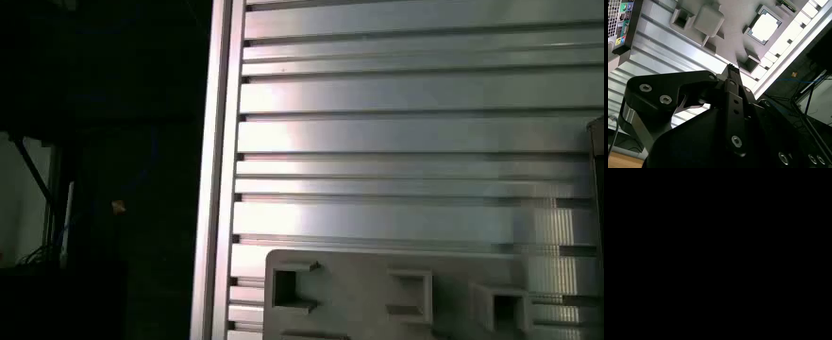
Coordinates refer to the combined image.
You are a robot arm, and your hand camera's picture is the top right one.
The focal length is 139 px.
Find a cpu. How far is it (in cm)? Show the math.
Location: (765, 26)
Edge pixels: (756, 21), (773, 33)
Apparent size = √((773 − 756)² + (33 − 21)²) = 21 px
Physical size ≈ 4.4 cm
Distance = focal length × physical size / apparent size = 139 × 4.4 / 21 = 29.1 cm
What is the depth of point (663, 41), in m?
0.314
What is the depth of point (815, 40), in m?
1.131
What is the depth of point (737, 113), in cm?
8.7
